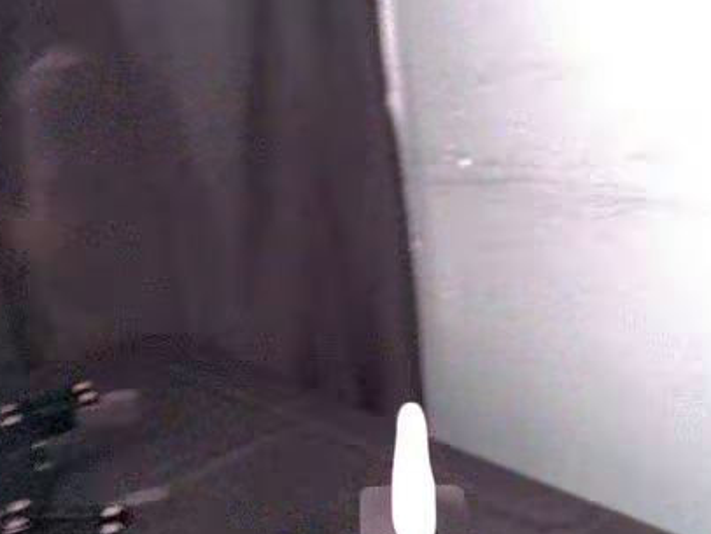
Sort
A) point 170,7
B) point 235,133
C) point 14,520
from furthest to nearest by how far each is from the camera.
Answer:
point 235,133 > point 170,7 > point 14,520

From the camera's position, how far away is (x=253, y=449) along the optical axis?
580 millimetres

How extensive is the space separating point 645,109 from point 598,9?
0.111 metres

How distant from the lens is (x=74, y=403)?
399 millimetres

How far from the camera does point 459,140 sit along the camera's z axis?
0.842 meters

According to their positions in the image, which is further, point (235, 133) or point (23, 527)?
point (235, 133)

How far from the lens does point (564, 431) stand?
2.759ft

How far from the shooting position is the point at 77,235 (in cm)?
79.3

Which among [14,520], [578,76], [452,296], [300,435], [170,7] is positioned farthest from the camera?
[452,296]

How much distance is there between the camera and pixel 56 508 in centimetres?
33.6

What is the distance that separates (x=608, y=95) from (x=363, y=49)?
12.08 inches

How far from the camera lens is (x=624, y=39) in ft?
2.190

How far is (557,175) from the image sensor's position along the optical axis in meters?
0.759

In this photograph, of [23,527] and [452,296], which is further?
[452,296]

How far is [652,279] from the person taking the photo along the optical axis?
0.712 meters

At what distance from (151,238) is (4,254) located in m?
0.161

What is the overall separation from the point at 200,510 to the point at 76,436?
190 mm

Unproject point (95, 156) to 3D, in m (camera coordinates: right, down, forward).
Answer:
(-0.294, -0.125, 0.780)

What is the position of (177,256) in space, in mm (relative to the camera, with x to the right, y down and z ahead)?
(-220, -13, 856)

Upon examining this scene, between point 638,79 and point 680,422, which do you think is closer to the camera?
point 638,79

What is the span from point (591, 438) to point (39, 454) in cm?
64.5

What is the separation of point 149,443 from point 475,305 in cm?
45.1

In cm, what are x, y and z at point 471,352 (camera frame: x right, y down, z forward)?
(15.4, 11.3, 91.5)
